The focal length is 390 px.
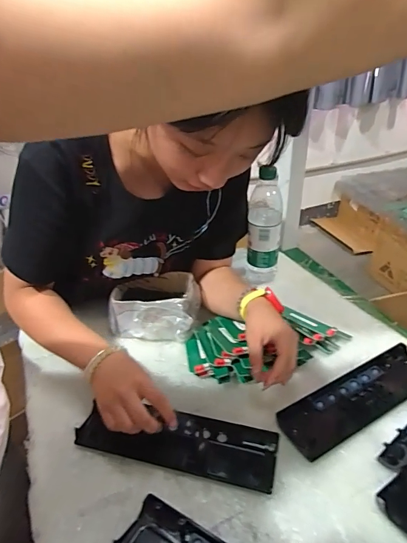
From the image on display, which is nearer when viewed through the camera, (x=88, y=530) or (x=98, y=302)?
(x=88, y=530)

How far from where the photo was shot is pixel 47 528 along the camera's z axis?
1.368ft

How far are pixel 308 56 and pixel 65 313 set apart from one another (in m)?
0.44

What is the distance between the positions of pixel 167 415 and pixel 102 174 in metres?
0.34

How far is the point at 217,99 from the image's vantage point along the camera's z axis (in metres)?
0.22

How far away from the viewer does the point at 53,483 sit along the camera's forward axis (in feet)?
1.49

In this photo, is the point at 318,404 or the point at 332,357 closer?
the point at 318,404

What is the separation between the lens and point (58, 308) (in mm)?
547

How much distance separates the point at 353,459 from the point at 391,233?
5.606 feet

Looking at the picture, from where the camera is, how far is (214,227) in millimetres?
655

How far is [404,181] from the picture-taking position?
229.1 centimetres

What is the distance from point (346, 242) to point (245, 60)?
7.906 feet

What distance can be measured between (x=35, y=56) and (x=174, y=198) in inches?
16.25

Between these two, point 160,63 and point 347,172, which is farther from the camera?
point 347,172

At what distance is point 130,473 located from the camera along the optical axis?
18.14 inches

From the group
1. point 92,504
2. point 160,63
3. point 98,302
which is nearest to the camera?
point 160,63

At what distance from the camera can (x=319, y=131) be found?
8.029ft

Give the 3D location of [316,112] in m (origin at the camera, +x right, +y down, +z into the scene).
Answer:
(0.720, -1.010, 2.463)

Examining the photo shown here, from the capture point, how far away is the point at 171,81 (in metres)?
0.20

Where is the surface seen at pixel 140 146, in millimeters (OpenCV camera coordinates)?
(-88, -174, 539)

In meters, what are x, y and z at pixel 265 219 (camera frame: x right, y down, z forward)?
(0.112, -0.094, 0.699)

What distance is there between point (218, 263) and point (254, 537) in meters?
0.41

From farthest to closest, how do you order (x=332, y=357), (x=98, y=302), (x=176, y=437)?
(x=98, y=302)
(x=332, y=357)
(x=176, y=437)
